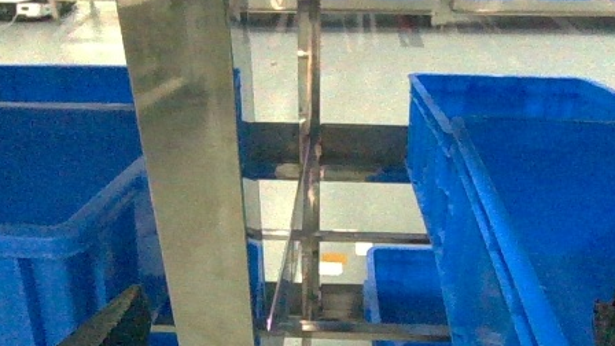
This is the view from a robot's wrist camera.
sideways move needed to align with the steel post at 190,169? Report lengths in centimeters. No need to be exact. left 6 cm
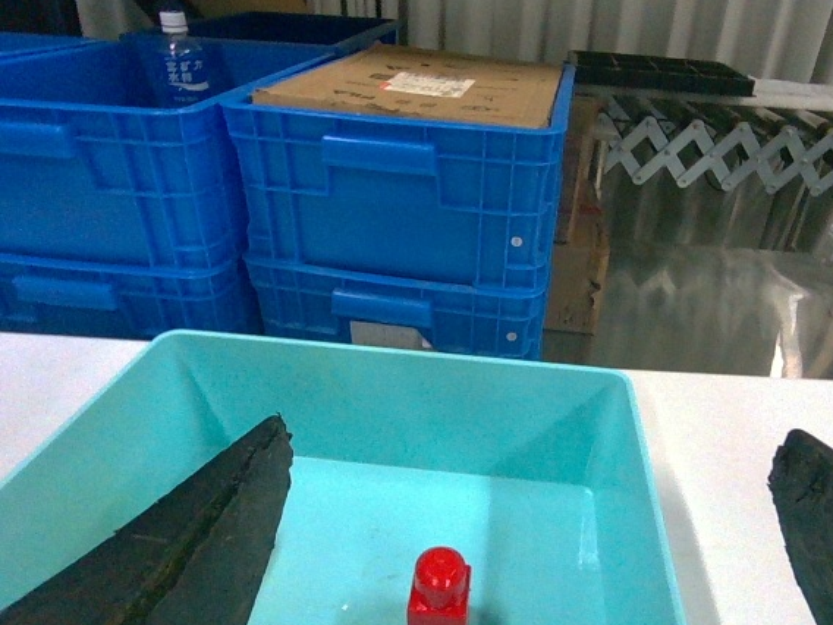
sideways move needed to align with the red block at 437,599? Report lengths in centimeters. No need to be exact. left 3 cm
